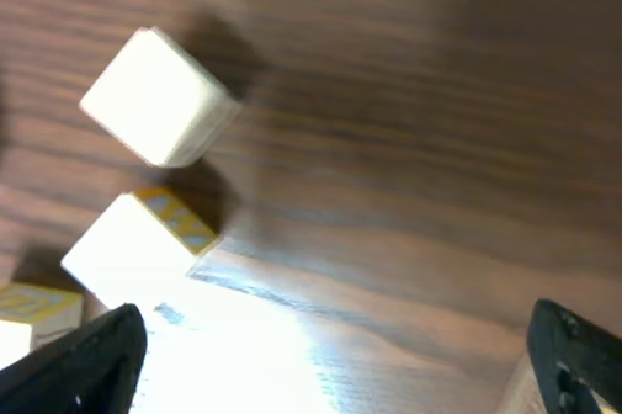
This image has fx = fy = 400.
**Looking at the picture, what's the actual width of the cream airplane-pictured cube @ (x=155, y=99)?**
1.6 in

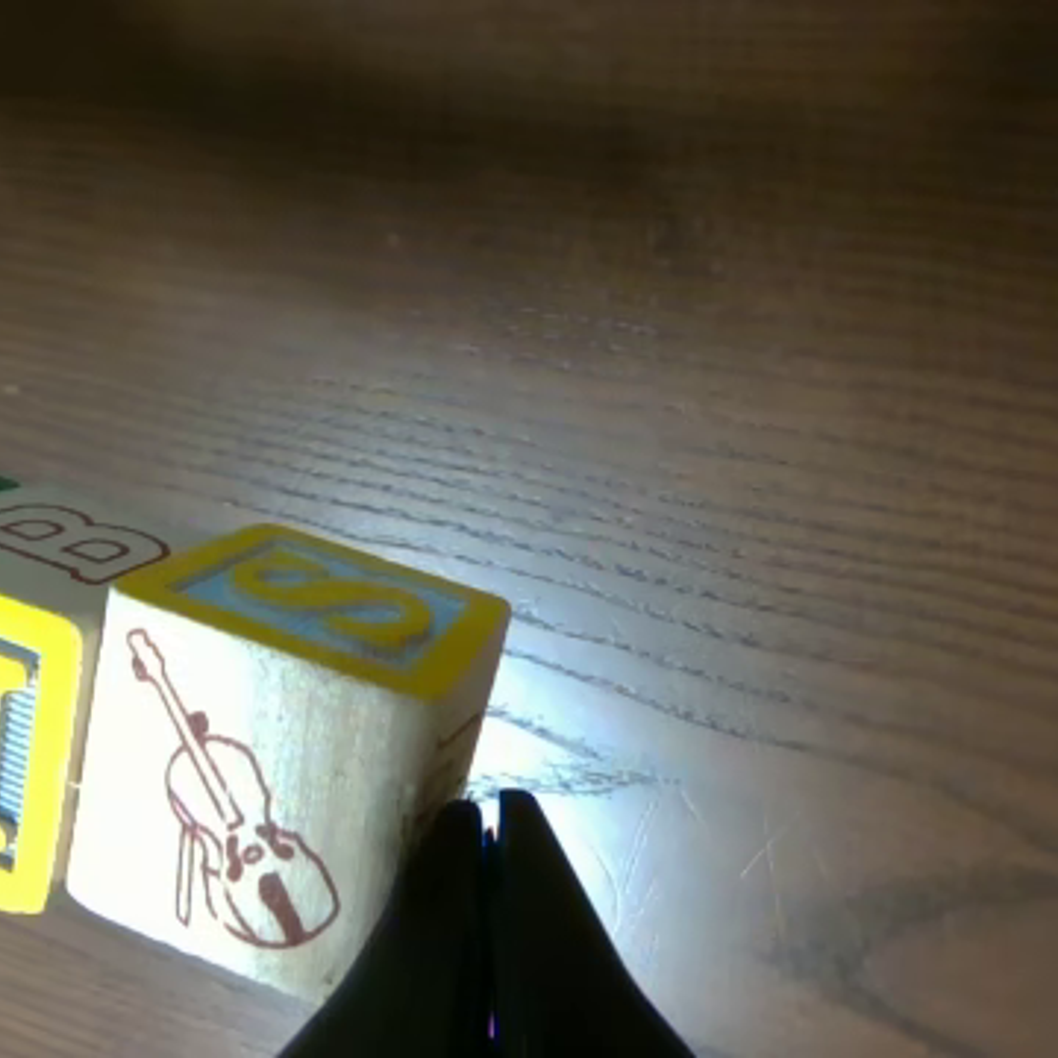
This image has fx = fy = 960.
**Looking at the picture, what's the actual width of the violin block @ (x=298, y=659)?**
1.2 in

